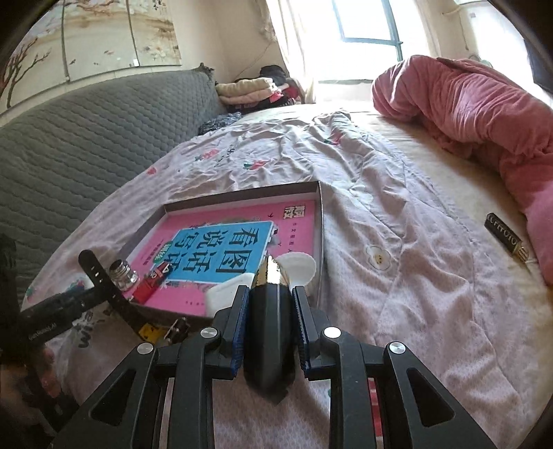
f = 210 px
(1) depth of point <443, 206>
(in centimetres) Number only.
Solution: 24.7
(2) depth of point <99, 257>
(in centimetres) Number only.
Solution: 33.3
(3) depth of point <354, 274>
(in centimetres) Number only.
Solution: 19.2
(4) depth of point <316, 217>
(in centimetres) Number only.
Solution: 27.8
